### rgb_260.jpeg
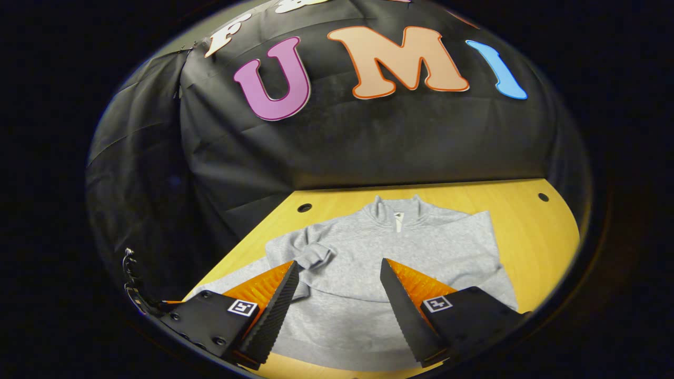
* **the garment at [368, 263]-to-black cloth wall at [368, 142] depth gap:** 7.8in
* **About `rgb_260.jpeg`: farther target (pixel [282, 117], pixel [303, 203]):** pixel [303, 203]
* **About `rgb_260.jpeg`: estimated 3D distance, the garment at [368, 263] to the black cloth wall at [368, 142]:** 14.9in
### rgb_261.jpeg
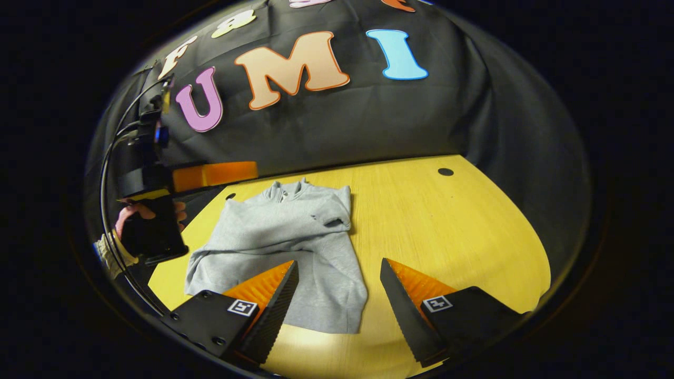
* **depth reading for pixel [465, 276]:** 7.3in
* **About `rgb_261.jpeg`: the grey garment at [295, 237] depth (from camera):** 12.3in
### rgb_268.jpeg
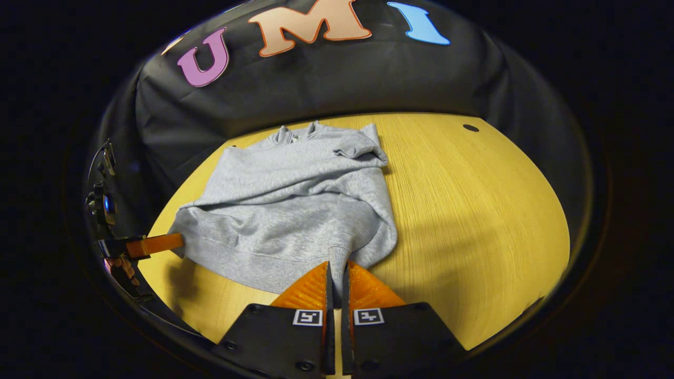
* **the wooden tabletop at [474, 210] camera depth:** 7.2in
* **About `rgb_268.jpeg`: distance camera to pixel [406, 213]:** 8.1in
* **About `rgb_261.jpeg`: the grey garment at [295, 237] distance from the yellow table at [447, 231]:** 12.0in
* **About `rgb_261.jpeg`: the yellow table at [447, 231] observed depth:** 11.0in
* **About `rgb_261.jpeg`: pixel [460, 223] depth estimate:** 11.3in
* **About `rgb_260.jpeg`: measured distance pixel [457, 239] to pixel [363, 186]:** 15.2in
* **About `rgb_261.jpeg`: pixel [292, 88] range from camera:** 18.1in
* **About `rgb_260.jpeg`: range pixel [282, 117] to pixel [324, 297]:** 21.6in
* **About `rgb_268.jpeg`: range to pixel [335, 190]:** 9.5in
